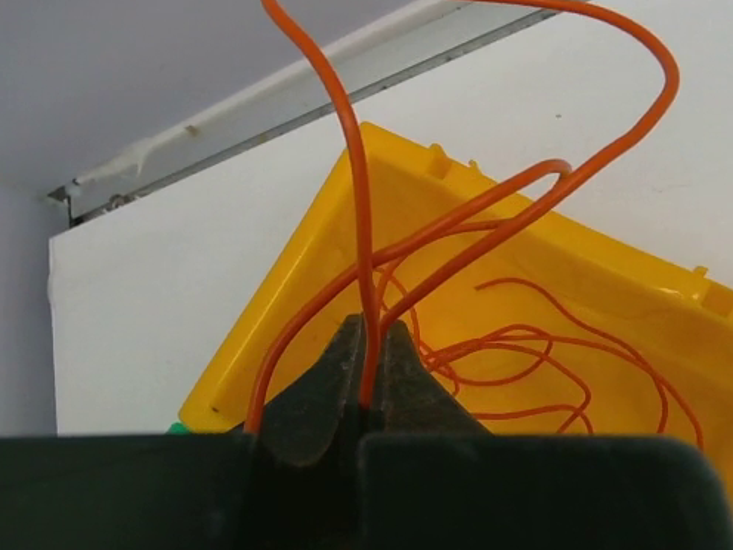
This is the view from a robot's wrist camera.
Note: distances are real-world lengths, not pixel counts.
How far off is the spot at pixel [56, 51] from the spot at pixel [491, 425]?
26.8 centimeters

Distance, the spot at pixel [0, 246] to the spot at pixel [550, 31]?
33.4 centimeters

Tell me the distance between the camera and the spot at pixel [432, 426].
7.8 centimeters

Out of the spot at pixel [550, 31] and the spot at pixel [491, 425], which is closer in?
the spot at pixel [491, 425]

